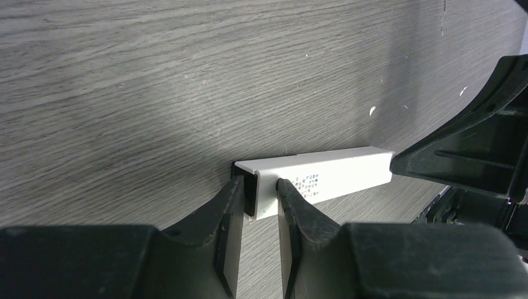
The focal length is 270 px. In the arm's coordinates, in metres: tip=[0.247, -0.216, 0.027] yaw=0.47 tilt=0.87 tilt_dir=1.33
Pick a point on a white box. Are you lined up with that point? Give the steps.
White box: at (330, 171)
Spot straight below the gripper: (258, 183)
Gap right in the picture: about 0.053 m
Gap up in the picture: about -0.002 m
Picture right, in the arm's axes = (cos(yaw), sin(yaw)) = (cos(0.47), sin(0.47)) = (0.892, 0.453)
Picture up, in the arm's axes = (-sin(yaw), cos(yaw)) = (-0.453, 0.892)
Move = gap right * picture right + gap up * picture up = 0.053 * (0.892, 0.453) + (-0.002) * (-0.453, 0.892) = (0.048, 0.022) m
Target = tip + move = (0.247, -0.216) + (0.048, 0.022) = (0.295, -0.194) m
Length of the move = sqrt(0.048^2 + 0.022^2) = 0.053 m
Lined up (within 0.02 m)? 0.053 >= 0.02, so no
